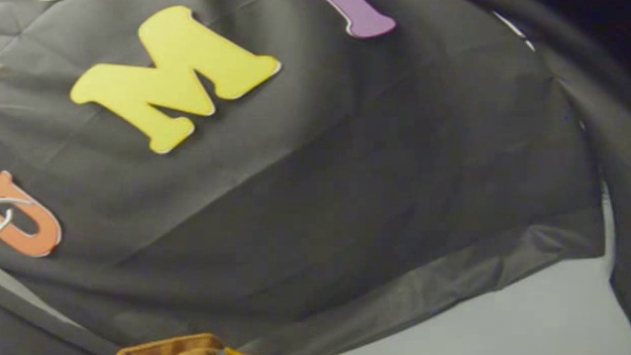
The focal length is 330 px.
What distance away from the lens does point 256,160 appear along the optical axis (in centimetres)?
95.0

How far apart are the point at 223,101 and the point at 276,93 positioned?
0.14 m

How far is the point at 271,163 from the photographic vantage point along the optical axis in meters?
0.96

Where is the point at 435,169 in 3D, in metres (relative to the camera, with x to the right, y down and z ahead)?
(0.396, -0.052, 1.051)

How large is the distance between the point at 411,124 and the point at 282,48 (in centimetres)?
42.1

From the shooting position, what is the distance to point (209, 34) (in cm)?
75.7

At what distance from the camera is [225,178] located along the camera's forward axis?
966 mm

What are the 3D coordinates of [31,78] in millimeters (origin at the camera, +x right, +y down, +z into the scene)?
(-759, -422, 696)

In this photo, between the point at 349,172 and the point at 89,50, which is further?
the point at 349,172

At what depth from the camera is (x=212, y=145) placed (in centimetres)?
90.9

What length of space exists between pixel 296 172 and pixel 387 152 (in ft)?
0.94

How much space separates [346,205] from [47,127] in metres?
0.98

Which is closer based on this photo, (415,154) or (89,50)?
(89,50)

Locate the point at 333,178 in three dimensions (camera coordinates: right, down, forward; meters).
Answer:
(0.056, -0.001, 1.023)

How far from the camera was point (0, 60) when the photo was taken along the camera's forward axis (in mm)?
633

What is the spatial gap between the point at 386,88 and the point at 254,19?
1.267ft

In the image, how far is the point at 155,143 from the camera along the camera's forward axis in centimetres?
87.7

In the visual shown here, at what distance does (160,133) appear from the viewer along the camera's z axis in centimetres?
86.3

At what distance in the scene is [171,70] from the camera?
783mm

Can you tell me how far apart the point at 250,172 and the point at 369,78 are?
1.531 feet
